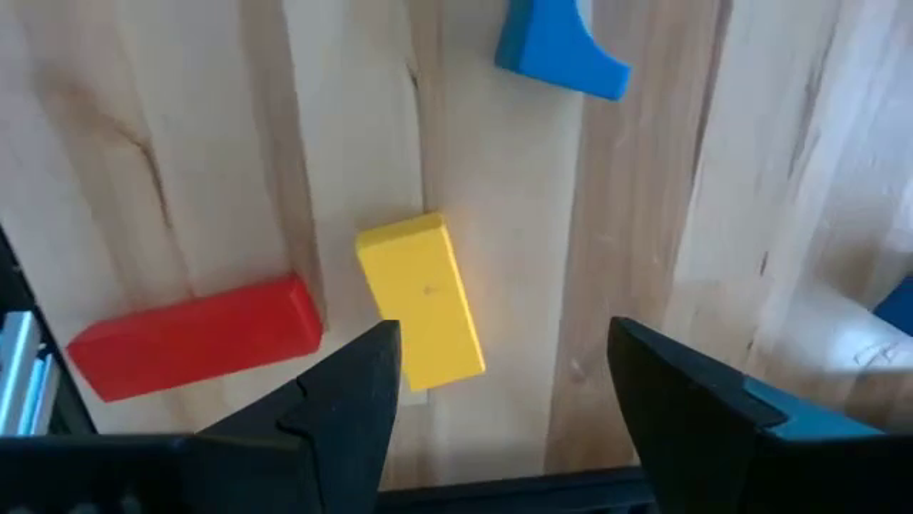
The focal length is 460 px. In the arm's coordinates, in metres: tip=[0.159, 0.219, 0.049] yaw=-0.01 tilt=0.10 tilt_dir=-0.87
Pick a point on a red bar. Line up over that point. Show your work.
Red bar: at (193, 339)
Going straight down, the gripper lands at: (486, 240)
Offset right in the image ≈ -0.101 m
Offset up in the image ≈ -0.028 m
Image right, in the arm's axes = (cos(yaw), sin(yaw)) = (cos(-0.01), sin(-0.01)) = (1.000, -0.010)
Image up, in the arm's axes = (-sin(yaw), cos(yaw)) = (0.010, 1.000)
Move = offset right * image right + offset up * image up = -0.101 * (1.000, -0.010) + (-0.028) * (0.010, 1.000) = (-0.101, -0.027) m
Target = tip + move = (0.159, 0.219) + (-0.101, -0.027) = (0.058, 0.192) m
Distance to move = sqrt((-0.101)^2 + (-0.027)^2) = 0.105 m
Already lined up (within 0.02 m)? 0.105 >= 0.02, so no
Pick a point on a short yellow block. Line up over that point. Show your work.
Short yellow block: at (421, 303)
Going straight down, the gripper lands at: (486, 240)
Offset right in the image ≈ -0.023 m
Offset up in the image ≈ -0.016 m
Image right, in the arm's axes = (cos(yaw), sin(yaw)) = (cos(-0.01), sin(-0.01)) = (1.000, -0.010)
Image up, in the arm's axes = (-sin(yaw), cos(yaw)) = (0.010, 1.000)
Move = offset right * image right + offset up * image up = -0.023 * (1.000, -0.010) + (-0.016) * (0.010, 1.000) = (-0.023, -0.016) m
Target = tip + move = (0.159, 0.219) + (-0.023, -0.016) = (0.136, 0.203) m
Distance to move = sqrt((-0.023)^2 + (-0.016)^2) = 0.028 m
Already lined up (within 0.02 m)? 0.028 >= 0.02, so no
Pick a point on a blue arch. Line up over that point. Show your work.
Blue arch: at (559, 56)
Going straight down, the gripper lands at: (486, 240)
Offset right in the image ≈ 0.016 m
Offset up in the image ≈ 0.060 m
Image right, in the arm's axes = (cos(yaw), sin(yaw)) = (cos(-0.01), sin(-0.01)) = (1.000, -0.010)
Image up, in the arm's axes = (-sin(yaw), cos(yaw)) = (0.010, 1.000)
Move = offset right * image right + offset up * image up = 0.016 * (1.000, -0.010) + 0.060 * (0.010, 1.000) = (0.017, 0.060) m
Target = tip + move = (0.159, 0.219) + (0.017, 0.060) = (0.176, 0.279) m
Distance to move = sqrt(0.017^2 + 0.060^2) = 0.062 m
Already lined up (within 0.02 m)? 0.062 >= 0.02, so no
